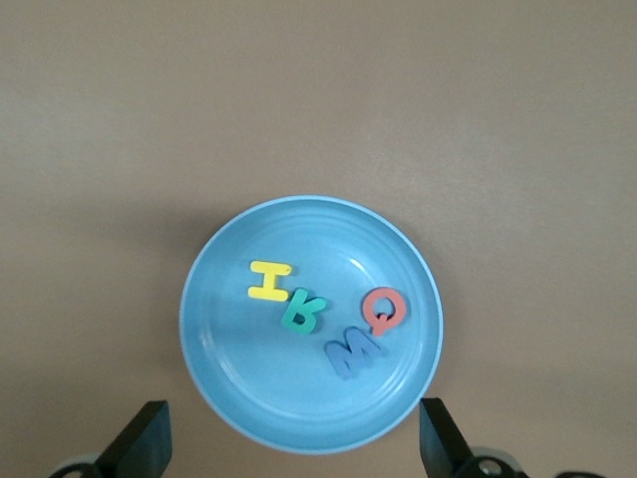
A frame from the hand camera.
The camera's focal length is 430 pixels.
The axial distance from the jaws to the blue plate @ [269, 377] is 16.9 centimeters.
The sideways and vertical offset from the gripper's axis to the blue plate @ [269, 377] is 3.1 centimeters left and 6.2 centimeters down.
